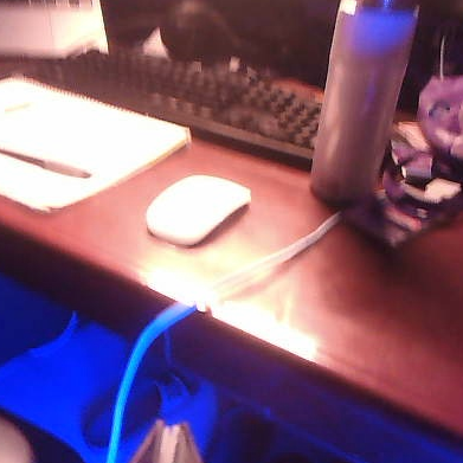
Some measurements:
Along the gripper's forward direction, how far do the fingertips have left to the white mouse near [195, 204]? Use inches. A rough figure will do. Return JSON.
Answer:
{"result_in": 14}
